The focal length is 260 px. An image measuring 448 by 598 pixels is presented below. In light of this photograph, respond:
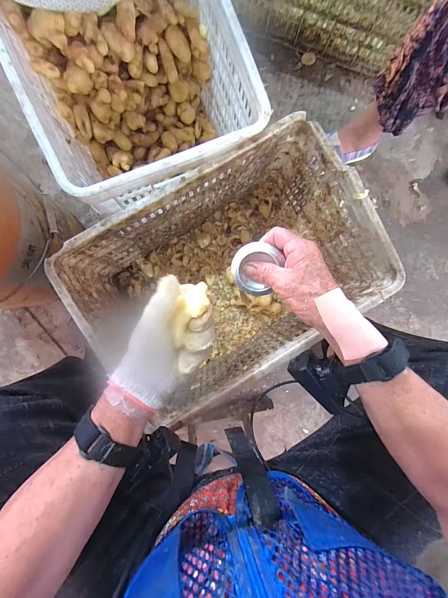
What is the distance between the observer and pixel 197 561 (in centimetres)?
22.6

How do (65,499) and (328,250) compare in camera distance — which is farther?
(328,250)

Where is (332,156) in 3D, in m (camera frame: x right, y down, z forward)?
(0.185, -0.243, 0.452)

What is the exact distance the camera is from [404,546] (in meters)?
0.30

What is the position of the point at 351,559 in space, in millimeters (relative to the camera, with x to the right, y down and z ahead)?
(103, 211, 214)

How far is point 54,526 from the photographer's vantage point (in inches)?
8.90

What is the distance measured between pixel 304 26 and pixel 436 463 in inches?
37.97

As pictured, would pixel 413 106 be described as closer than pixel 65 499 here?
No

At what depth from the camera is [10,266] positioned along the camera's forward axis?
0.42 meters

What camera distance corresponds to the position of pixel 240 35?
425 millimetres

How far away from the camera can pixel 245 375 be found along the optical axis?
0.45 m

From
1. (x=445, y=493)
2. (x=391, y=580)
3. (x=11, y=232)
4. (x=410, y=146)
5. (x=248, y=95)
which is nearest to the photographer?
(x=391, y=580)

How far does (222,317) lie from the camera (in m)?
0.63

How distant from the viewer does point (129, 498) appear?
1.044 feet

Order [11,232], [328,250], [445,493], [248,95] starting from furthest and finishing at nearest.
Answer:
[328,250]
[248,95]
[11,232]
[445,493]

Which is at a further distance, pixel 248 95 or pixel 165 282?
pixel 248 95

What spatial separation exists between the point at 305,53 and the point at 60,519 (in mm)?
1070

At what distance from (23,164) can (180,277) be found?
0.52m

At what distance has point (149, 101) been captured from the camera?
60.5 cm

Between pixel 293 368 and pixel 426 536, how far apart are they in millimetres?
241

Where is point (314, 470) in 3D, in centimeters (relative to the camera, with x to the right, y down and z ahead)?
(12.4, 23.5, 36.3)

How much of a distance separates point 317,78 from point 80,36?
594mm

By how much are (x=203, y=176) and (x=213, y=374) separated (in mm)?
380
